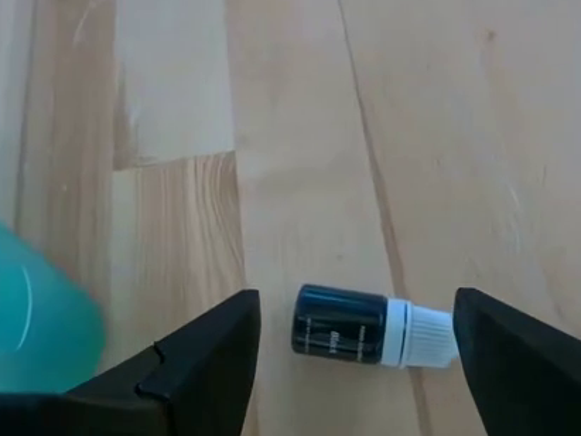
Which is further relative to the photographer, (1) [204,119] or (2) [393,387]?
(1) [204,119]

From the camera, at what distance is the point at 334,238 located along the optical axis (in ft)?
0.47

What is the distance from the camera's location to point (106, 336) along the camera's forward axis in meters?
0.14

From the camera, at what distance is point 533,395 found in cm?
7.1

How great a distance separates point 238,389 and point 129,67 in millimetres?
136

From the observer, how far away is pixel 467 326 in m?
0.10

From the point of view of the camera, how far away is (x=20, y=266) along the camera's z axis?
0.339 feet

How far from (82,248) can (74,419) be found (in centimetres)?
12.5

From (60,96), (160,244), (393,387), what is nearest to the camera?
(393,387)

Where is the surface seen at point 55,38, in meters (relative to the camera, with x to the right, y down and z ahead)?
(-0.093, -0.071, 0.188)

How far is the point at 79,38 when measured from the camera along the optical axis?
0.611 ft

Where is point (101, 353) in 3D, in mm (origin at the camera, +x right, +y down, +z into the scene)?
(-57, 41, 141)

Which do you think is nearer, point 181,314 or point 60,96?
point 181,314

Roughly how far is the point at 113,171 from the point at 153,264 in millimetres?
38

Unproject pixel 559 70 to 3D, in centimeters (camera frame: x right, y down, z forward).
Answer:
(9.0, -4.9, 14.8)

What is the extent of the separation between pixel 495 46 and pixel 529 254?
0.244ft

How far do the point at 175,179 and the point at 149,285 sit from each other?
0.120 feet

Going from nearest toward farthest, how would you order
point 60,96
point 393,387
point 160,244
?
1. point 393,387
2. point 160,244
3. point 60,96

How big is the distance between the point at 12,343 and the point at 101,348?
4.5cm

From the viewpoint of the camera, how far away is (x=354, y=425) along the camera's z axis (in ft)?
0.40

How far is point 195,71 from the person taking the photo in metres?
0.17

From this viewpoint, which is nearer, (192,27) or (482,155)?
(482,155)

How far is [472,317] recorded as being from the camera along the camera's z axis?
91 millimetres
